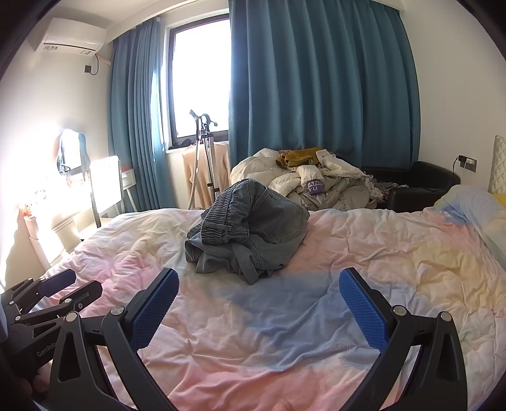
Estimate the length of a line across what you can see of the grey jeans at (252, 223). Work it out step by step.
Actual size ~ 22.4 cm
Endpoints: (225, 268), (273, 191)
Size in the image = sqrt((273 - 225)**2 + (268 - 191)**2) = 91 px
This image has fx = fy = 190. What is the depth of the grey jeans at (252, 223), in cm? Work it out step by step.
Distance from the camera = focal length * actual size / size in the image = 190 * 22.4 / 91 = 46.8 cm
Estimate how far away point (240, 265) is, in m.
0.384
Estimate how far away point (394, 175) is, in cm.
134.4
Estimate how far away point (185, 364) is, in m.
0.202
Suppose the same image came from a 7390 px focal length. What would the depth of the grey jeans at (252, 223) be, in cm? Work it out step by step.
Distance from the camera = focal length * actual size / size in the image = 7390 * 22.4 / 91 = 1819.1 cm
